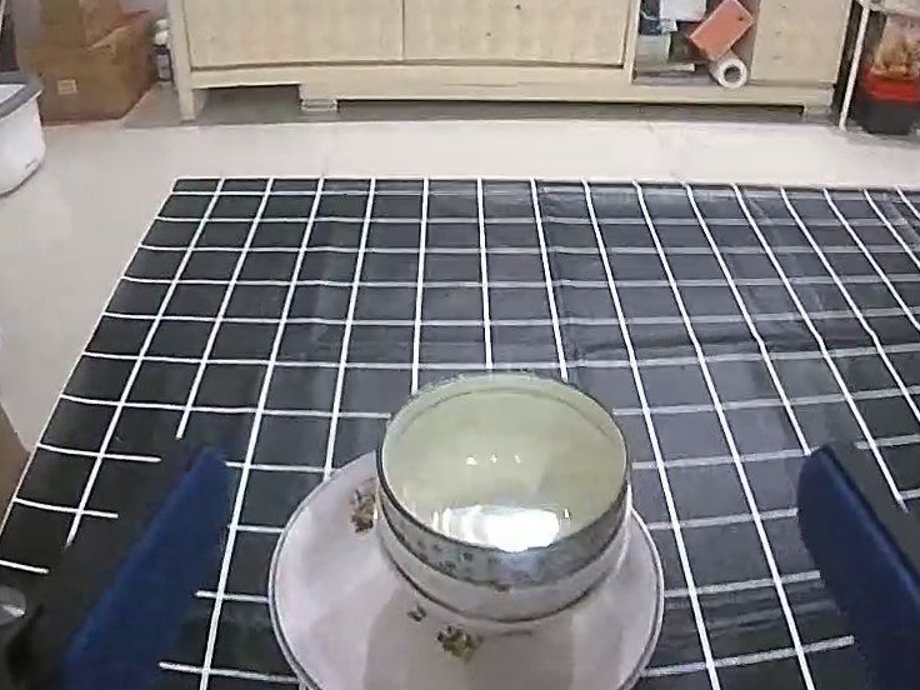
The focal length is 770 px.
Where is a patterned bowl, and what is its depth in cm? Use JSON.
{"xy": [500, 473], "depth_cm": 28.4}
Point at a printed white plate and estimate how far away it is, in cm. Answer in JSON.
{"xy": [431, 686], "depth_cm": 28.7}
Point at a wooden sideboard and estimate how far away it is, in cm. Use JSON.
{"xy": [424, 10], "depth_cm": 173.9}
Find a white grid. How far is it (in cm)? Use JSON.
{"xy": [744, 326], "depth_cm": 54.5}
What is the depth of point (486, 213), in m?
0.664
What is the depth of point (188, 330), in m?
0.510
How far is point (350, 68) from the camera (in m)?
1.801
